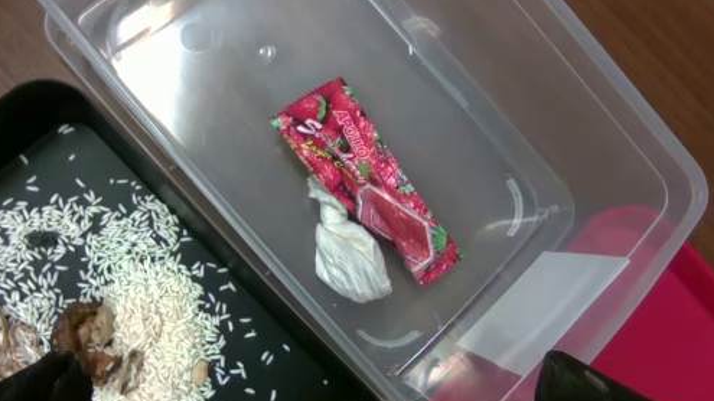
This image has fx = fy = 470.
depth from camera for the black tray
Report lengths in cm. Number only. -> 27.6
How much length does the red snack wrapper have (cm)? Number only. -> 13.4
